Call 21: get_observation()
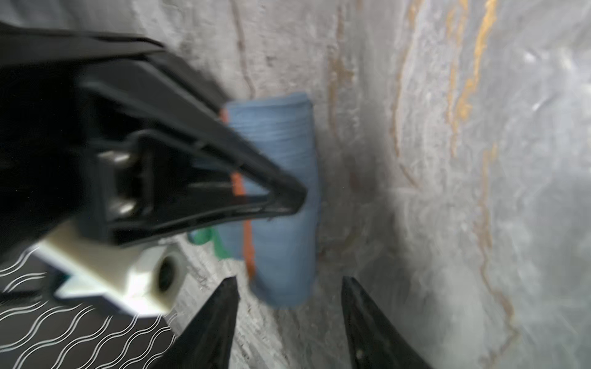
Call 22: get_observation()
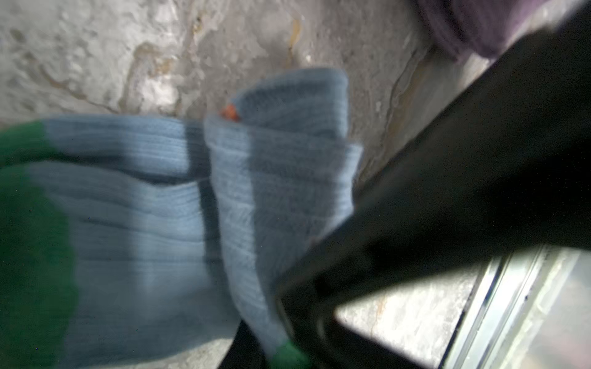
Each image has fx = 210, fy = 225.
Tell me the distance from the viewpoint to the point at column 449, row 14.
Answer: 3.0 inches
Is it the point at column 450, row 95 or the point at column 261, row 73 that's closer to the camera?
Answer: The point at column 261, row 73
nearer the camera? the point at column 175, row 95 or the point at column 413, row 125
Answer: The point at column 175, row 95
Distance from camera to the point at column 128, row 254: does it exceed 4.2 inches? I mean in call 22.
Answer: No
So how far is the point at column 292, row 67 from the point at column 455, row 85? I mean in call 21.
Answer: 2.3 inches
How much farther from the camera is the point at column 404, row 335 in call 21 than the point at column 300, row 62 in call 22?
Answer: 1.5 inches
